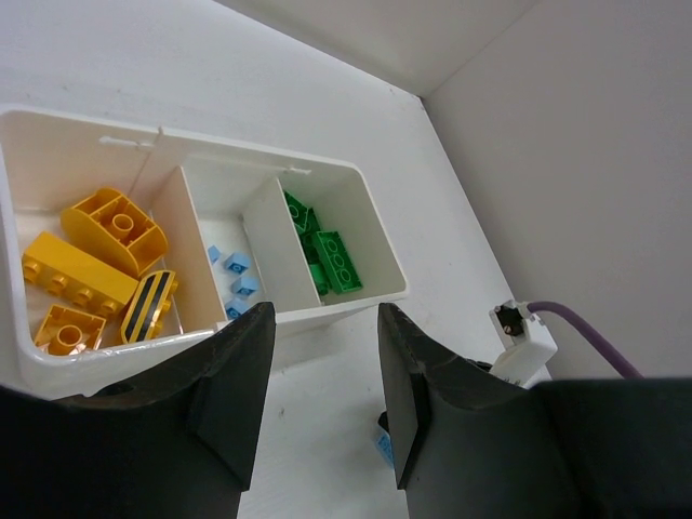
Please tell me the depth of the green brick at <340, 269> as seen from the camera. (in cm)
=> The camera is 41.1 centimeters from the green brick at <340, 269>.
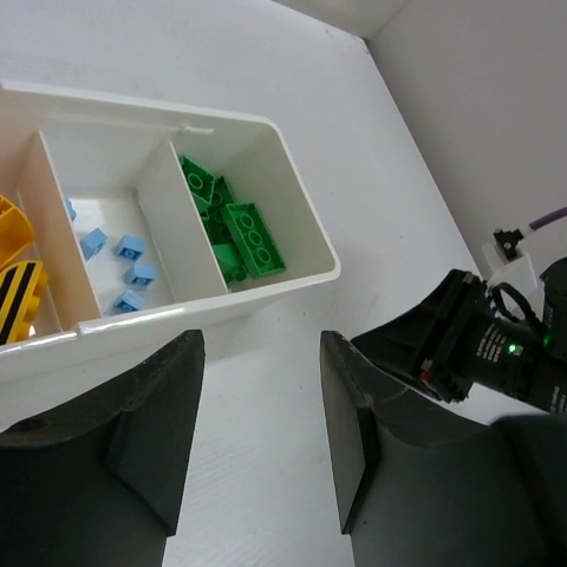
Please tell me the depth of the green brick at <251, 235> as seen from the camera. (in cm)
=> The camera is 37.6 centimeters from the green brick at <251, 235>.
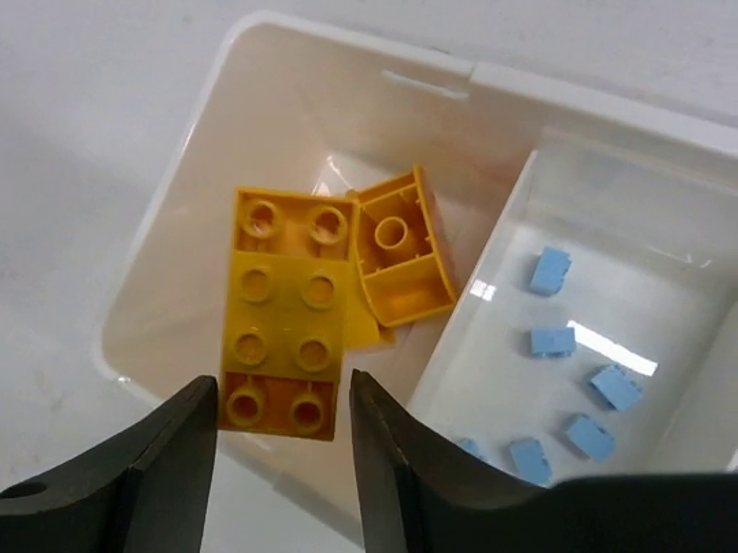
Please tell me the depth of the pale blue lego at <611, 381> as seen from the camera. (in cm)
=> The camera is 20.1 centimeters from the pale blue lego at <611, 381>.
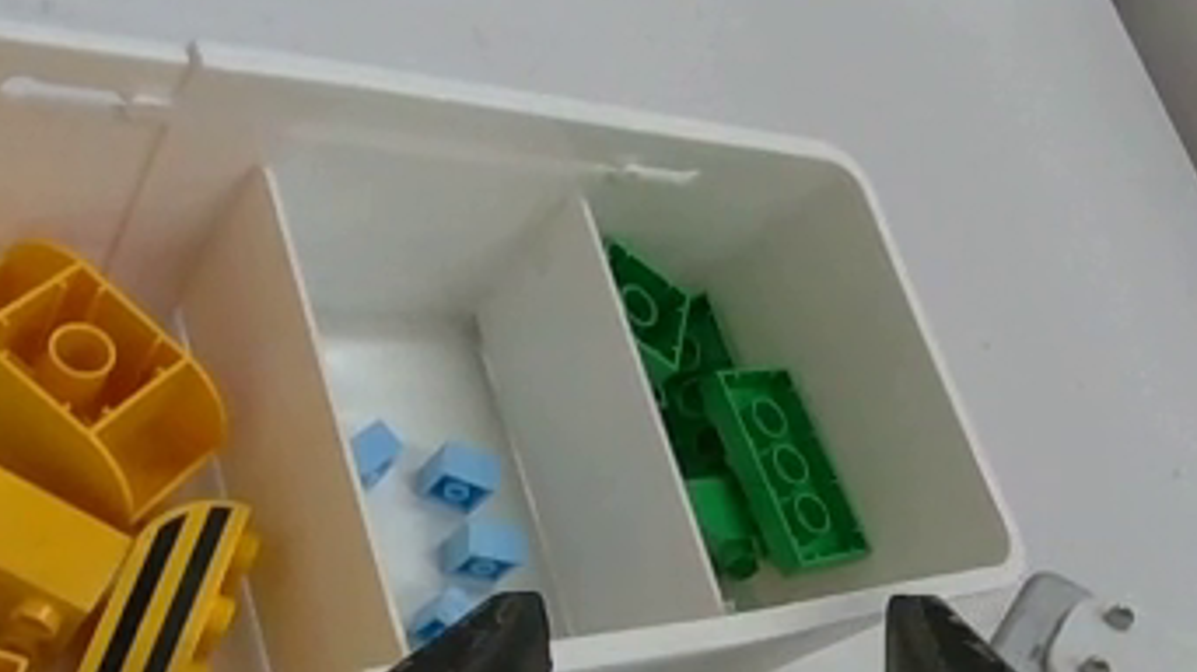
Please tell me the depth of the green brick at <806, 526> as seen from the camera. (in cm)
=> The camera is 39.4 centimeters from the green brick at <806, 526>.
